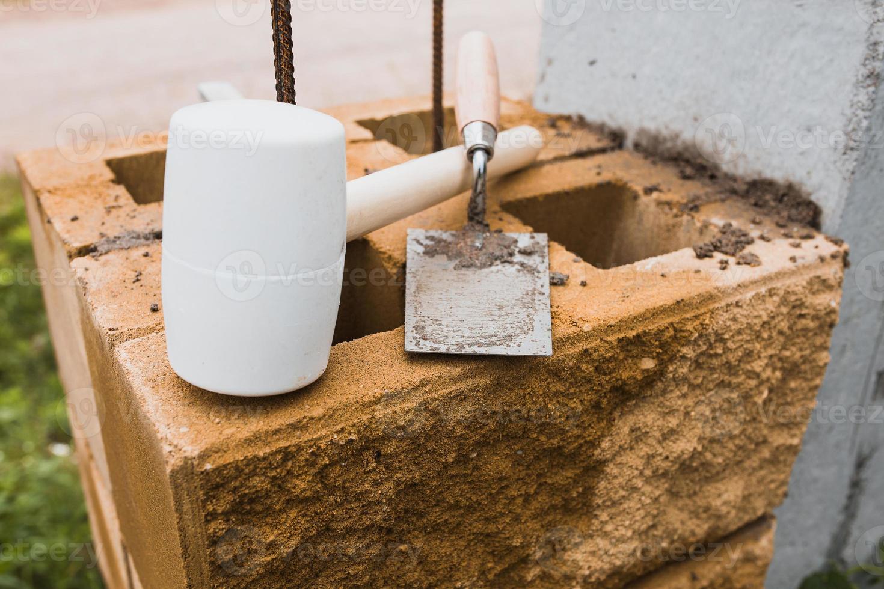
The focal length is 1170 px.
Weighing the white rubber mallet at (278, 235) against the mallet wooden handle at (430, 182) for camera distance, the nearer is the white rubber mallet.
The real width of the masonry trowel at (477, 257) is roughly 3.7 inches.
The breadth of the mallet wooden handle at (430, 182) is about 1.3 inches.
From the image, the width of the white rubber mallet at (278, 235) is estimated at 5.4 inches.
